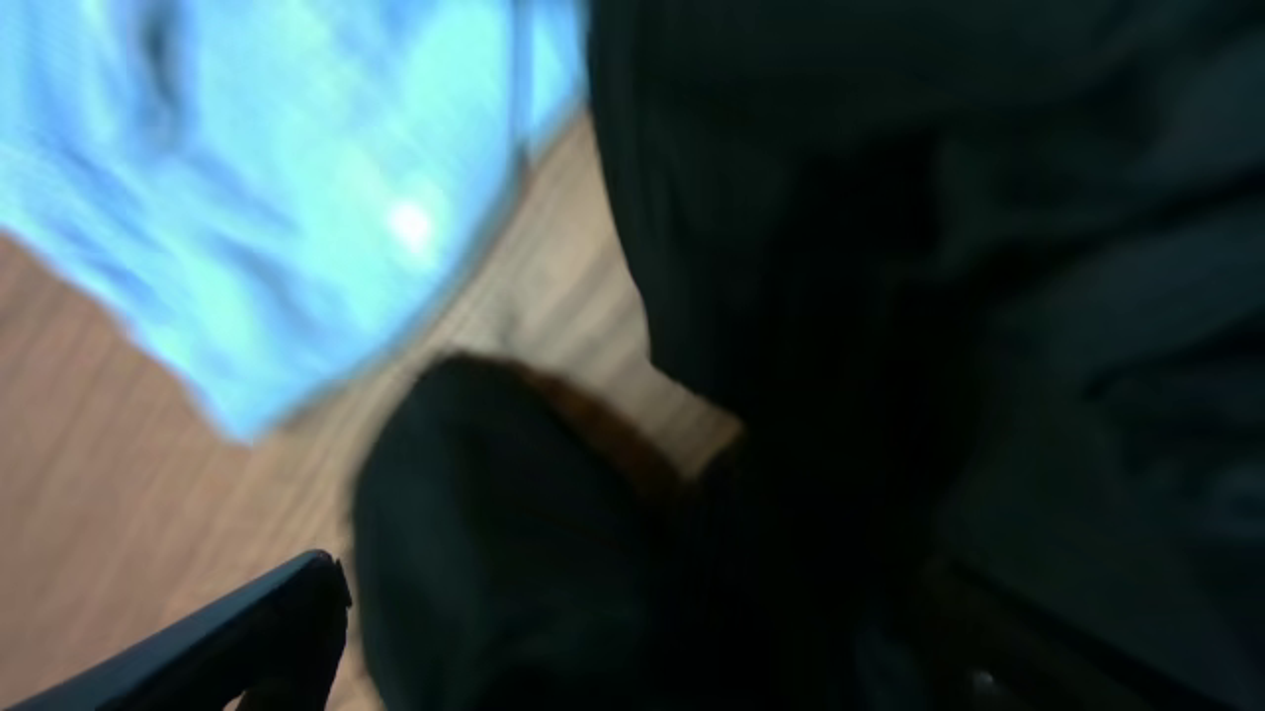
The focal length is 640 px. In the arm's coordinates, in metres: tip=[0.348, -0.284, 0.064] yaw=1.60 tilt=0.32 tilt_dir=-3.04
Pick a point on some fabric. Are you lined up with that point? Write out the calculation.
Fabric: pixel (265, 149)
Going straight down, the gripper lands at: (634, 457)
Error right in the image ≈ -0.094 m
Error up in the image ≈ 0.079 m
Image right, in the arm's axes = (cos(yaw), sin(yaw)) = (cos(1.60), sin(1.60)) = (-0.029, 1.000)
Image up, in the arm's axes = (-sin(yaw), cos(yaw)) = (-1.000, -0.029)
Move = error right × image right + error up × image up = -0.094 × (-0.029, 1.000) + 0.079 × (-1.000, -0.029) = (-0.076, -0.096) m
New position = tip + move = (0.348, -0.284) + (-0.076, -0.096) = (0.272, -0.380) m
Distance to move = √((-0.076)² + (-0.096)²) = 0.122 m
Lined up (within 0.02 m)? 0.122 ≥ 0.02, so no
